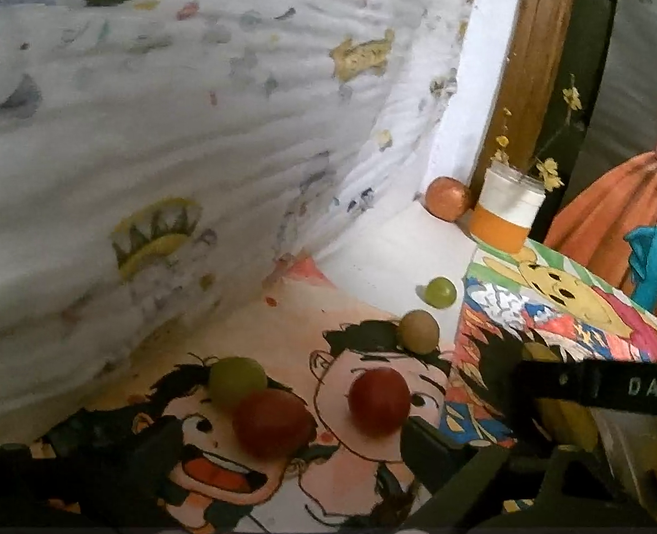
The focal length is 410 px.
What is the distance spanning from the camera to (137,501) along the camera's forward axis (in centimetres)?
6.2

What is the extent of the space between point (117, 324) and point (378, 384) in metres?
0.12

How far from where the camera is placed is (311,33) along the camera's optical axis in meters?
0.14

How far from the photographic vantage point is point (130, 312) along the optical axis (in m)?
0.12

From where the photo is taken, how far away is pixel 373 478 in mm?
163

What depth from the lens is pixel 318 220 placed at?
0.820ft

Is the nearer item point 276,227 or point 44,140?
point 44,140

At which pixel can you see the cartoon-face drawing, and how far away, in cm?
(343, 469), 16.3 cm

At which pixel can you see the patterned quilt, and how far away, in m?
[79,173], 0.085 m

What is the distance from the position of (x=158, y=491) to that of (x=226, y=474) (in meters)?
0.03

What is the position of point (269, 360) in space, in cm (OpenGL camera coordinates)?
(-3.1, -4.9, -21.1)

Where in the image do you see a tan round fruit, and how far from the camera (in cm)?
(420, 332), 25.0 cm

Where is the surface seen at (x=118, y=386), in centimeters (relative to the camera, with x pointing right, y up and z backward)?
(-9.2, -5.1, -15.7)

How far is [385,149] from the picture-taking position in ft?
1.01

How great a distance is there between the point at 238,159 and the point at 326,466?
5.17 inches

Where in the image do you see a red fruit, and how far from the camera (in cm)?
(272, 421), 15.1 cm

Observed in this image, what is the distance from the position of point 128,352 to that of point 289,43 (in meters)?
0.12

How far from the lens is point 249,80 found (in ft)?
0.41

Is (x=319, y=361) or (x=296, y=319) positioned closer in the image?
(x=319, y=361)

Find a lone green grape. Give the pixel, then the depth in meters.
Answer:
(440, 290), 0.320 meters

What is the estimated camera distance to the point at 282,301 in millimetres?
253
